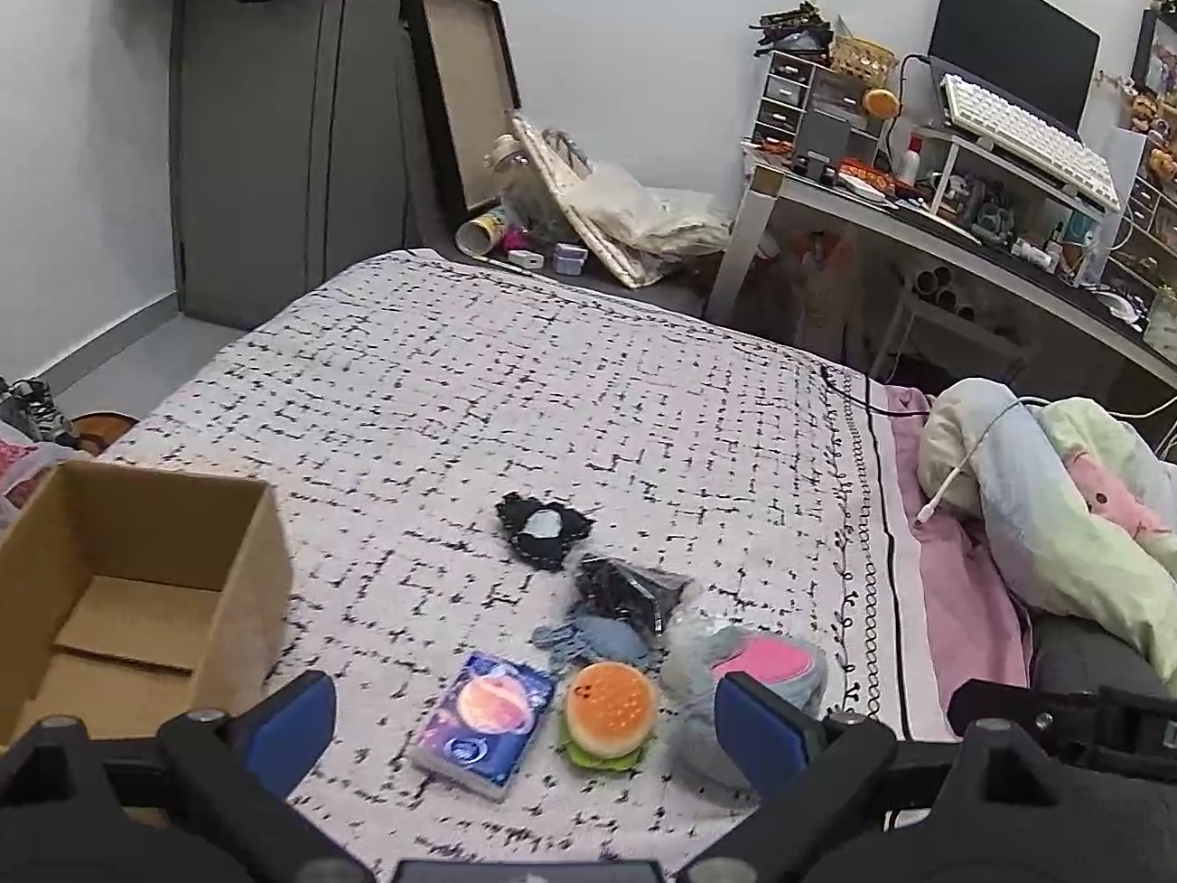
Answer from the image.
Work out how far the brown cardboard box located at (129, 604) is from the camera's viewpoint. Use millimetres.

378 mm

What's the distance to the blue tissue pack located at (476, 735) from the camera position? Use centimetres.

32.7 cm

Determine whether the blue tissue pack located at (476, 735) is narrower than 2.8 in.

yes

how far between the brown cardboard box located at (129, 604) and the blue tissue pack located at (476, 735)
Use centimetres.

24.2 cm

